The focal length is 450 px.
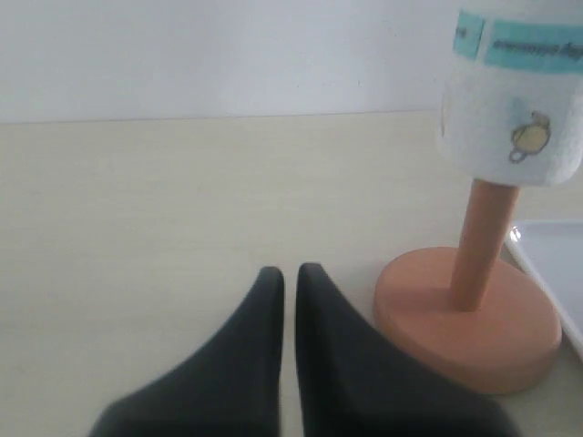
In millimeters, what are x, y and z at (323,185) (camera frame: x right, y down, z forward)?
(39, -15, 509)

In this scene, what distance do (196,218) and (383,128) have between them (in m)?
0.31

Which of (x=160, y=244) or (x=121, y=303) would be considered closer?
(x=121, y=303)

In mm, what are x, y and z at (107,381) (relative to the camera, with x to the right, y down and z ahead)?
(-122, 123, 305)

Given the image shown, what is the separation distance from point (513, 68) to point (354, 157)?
1.230 feet

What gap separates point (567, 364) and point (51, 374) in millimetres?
353

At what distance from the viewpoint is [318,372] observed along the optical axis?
7.6 cm

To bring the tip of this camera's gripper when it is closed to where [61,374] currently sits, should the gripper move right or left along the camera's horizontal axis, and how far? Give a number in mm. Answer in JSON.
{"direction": "left", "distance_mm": 158}

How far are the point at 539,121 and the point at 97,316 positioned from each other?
1.073ft

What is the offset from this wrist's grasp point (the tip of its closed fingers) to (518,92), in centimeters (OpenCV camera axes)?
(9.5, -7.7, 7.2)

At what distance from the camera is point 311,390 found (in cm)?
8.7

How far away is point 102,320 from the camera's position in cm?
35.0

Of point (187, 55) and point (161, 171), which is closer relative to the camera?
point (161, 171)

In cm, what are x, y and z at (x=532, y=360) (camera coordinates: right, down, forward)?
(15.7, 10.5, 29.3)

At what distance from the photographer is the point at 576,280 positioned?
0.37 metres

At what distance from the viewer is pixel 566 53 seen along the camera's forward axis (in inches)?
7.00

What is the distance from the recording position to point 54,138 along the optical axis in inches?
24.27

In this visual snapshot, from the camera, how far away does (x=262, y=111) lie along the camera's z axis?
0.67m

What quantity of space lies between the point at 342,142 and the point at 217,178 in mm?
180

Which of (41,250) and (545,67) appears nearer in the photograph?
(545,67)

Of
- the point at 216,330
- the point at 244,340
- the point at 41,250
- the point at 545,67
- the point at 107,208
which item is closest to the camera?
the point at 244,340

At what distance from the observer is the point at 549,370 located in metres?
0.30

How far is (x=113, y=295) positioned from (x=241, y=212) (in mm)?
150

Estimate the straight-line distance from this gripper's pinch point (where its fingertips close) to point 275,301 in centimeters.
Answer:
2.8

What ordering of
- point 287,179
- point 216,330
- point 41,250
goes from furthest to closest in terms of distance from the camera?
point 287,179 → point 41,250 → point 216,330

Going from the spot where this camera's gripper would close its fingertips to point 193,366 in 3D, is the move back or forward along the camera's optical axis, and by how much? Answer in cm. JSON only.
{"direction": "back", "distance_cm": 5.1}

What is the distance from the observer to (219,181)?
52.0 cm
